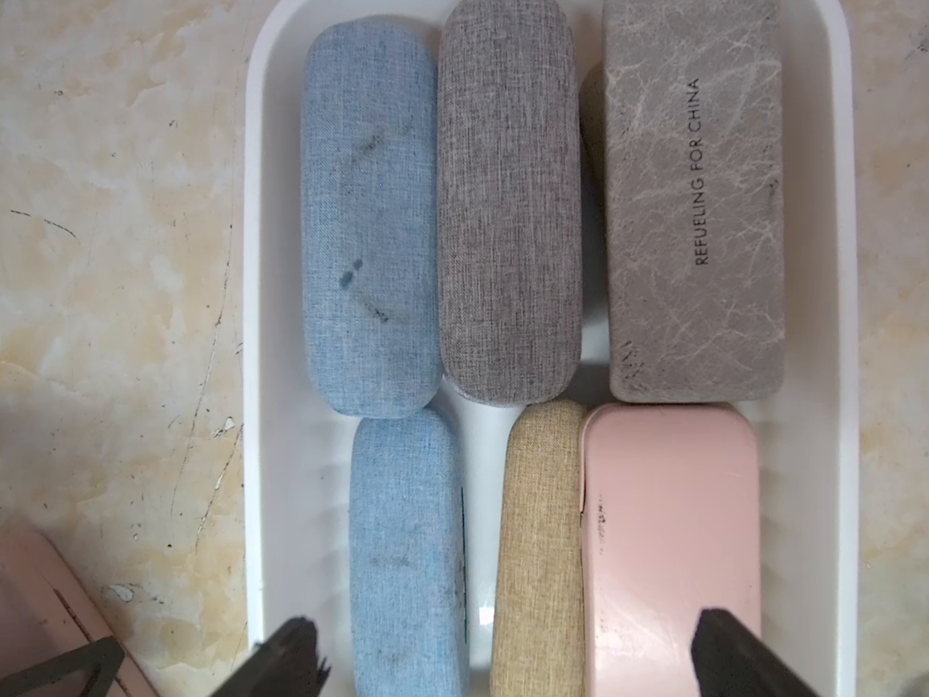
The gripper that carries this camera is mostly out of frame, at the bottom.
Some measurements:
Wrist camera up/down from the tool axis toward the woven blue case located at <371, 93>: Up.
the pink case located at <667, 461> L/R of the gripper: Right.
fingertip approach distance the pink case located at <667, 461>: 10.5 cm.
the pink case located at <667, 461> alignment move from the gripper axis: Right by 7.0 cm and down by 2.6 cm.
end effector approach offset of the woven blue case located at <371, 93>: 17.8 cm.
